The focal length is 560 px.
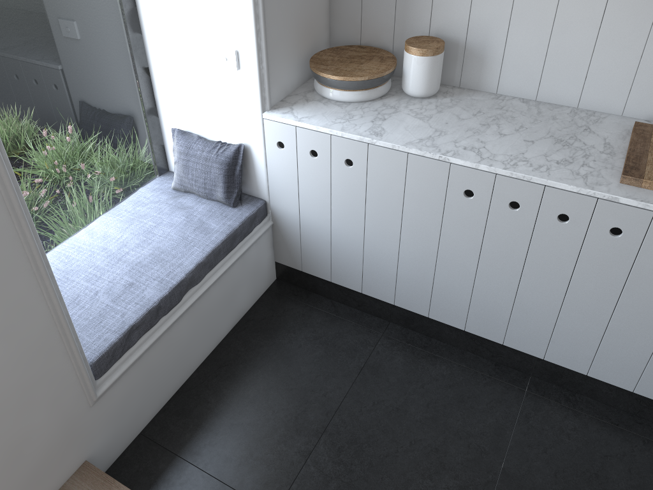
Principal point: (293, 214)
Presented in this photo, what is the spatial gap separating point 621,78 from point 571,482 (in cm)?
142

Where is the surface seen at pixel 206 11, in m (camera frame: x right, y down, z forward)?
(-0.33, -0.76, 2.12)

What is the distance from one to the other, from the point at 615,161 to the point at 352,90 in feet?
3.18

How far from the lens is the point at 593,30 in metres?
1.99

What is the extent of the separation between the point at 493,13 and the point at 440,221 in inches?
32.1

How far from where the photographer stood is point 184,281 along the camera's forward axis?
6.93 ft

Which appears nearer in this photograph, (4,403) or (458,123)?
(4,403)

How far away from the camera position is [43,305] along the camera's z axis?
60.5 inches

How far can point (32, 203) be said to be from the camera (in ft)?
6.98

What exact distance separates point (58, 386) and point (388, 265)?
1.30 meters

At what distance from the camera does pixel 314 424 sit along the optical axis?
2105mm

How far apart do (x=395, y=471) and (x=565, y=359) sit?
2.50 feet

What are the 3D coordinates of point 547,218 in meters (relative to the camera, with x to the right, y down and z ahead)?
(0.83, 0.01, 1.84)

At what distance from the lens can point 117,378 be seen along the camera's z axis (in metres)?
1.89

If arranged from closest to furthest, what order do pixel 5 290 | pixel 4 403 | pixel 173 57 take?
pixel 5 290 → pixel 4 403 → pixel 173 57

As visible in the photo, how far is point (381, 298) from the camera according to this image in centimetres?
244

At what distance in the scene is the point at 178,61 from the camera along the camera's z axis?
2.33 metres

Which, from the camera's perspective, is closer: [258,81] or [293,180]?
[258,81]

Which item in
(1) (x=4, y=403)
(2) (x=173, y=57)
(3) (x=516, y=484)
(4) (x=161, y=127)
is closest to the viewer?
(1) (x=4, y=403)

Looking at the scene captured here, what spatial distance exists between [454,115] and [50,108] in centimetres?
151

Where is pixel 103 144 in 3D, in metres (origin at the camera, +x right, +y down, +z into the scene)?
(-0.80, -0.29, 2.35)

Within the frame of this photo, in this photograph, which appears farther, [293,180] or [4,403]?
[293,180]

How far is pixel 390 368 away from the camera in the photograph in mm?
2299
